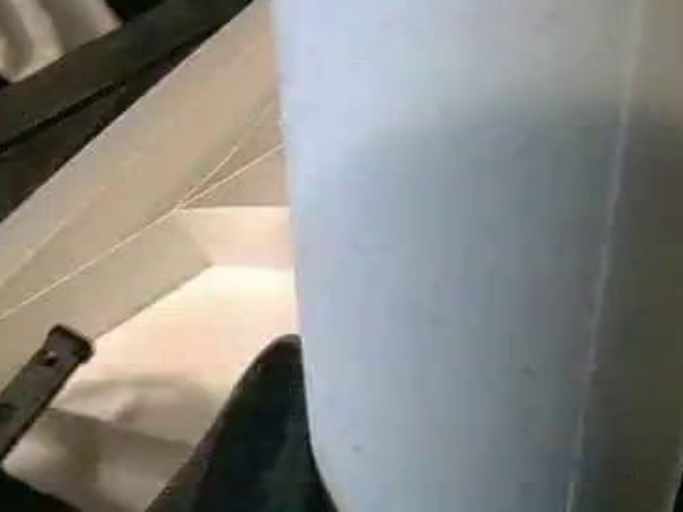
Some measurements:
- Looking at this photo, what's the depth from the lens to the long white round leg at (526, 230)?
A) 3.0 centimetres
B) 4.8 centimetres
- B) 4.8 centimetres
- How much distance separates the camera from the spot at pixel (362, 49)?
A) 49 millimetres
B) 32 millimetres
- A) 49 millimetres
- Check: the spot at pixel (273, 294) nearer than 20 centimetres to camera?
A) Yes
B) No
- B) No
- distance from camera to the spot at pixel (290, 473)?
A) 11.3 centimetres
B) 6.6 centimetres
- B) 6.6 centimetres
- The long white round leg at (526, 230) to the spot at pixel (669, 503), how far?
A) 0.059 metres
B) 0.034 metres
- B) 0.034 metres
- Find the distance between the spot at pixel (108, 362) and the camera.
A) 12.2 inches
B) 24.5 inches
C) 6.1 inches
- A) 12.2 inches
